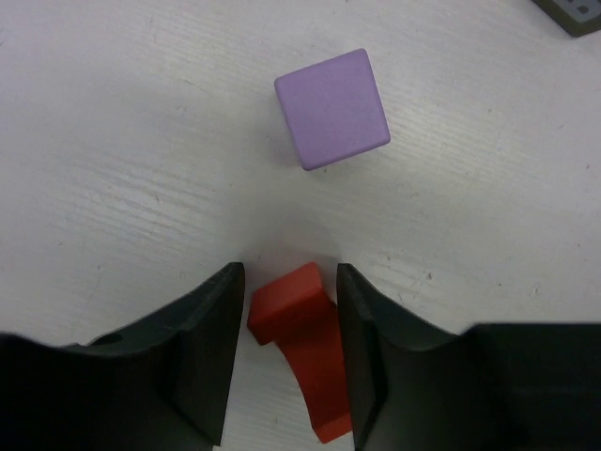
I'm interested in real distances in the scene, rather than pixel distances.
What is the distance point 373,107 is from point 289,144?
0.131ft

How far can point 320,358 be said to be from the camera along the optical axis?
0.14 meters

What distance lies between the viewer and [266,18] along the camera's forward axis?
130mm

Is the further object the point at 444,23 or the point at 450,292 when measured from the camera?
the point at 450,292

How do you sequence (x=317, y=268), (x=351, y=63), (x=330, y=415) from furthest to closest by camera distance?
1. (x=317, y=268)
2. (x=330, y=415)
3. (x=351, y=63)

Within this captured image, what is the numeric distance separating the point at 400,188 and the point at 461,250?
3.9 cm

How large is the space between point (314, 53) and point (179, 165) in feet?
0.21

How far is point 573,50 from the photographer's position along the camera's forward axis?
140 mm

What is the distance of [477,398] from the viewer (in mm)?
35

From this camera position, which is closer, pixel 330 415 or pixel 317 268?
pixel 330 415

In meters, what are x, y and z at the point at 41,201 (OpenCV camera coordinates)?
(-0.101, -0.010, 0.139)

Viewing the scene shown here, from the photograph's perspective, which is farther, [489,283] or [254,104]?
[489,283]

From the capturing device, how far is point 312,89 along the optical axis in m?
0.11

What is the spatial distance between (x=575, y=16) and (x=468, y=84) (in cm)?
3.9

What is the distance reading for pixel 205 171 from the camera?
0.14 m

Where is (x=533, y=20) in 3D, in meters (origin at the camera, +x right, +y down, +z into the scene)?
(0.086, -0.079, 0.137)

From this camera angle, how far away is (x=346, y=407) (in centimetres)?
13.0

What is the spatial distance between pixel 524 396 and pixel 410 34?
0.14 meters

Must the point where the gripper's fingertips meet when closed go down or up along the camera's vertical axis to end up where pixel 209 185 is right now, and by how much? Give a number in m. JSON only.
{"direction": "up", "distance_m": 0.041}

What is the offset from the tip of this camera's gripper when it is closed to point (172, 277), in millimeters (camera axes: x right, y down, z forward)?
(-46, -4, 1)

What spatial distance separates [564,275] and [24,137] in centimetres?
22.7

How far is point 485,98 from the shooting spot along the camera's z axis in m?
0.14

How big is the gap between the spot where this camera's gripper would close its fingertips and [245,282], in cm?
1.7

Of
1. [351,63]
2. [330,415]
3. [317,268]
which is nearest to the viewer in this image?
[351,63]

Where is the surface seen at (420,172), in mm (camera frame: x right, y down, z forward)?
(46, -23, 147)

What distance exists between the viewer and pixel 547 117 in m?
0.14

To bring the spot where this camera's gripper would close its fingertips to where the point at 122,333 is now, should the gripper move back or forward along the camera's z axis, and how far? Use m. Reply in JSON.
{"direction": "back", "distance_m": 0.055}
